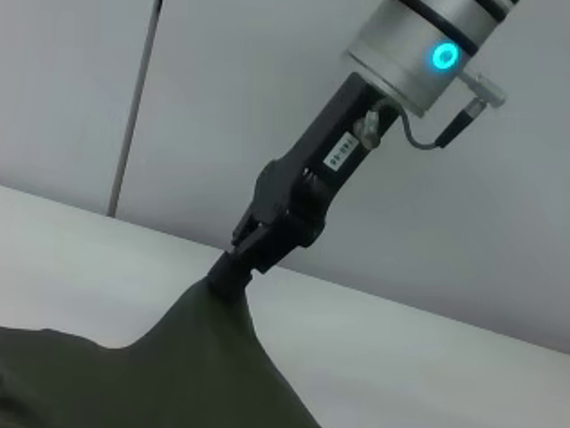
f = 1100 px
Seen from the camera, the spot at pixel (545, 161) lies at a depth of 0.793 m.
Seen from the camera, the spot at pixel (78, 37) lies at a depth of 0.802 m.
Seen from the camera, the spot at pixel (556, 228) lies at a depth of 0.805 m.
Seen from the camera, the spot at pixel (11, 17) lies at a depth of 0.803 m.
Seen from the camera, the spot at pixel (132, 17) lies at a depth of 0.794 m.
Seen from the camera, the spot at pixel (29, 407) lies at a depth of 0.527 m.
